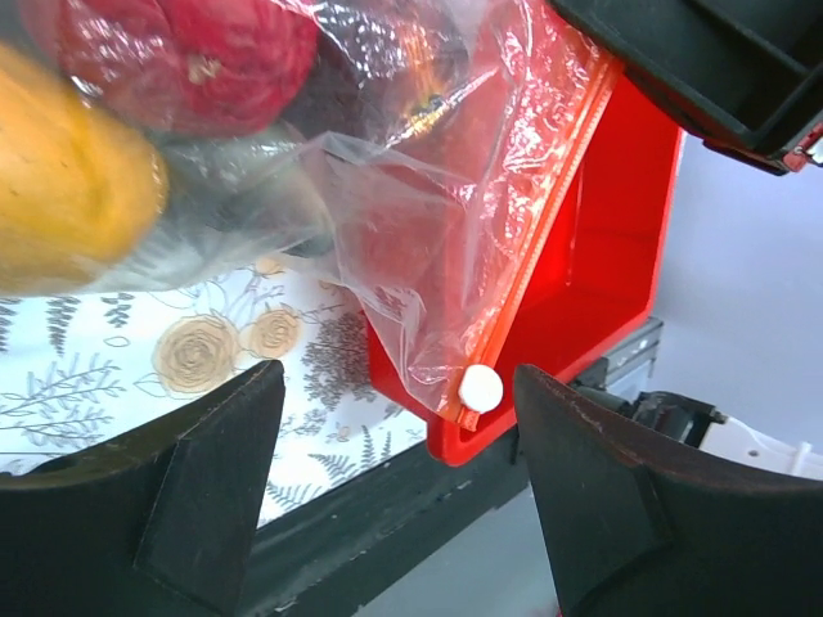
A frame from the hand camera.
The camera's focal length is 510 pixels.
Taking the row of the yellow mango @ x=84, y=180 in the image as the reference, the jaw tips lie below it.
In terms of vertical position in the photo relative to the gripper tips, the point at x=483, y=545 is further down.
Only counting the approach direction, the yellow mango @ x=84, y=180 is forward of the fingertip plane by 9 mm.
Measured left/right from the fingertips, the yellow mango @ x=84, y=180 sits 68 mm left.
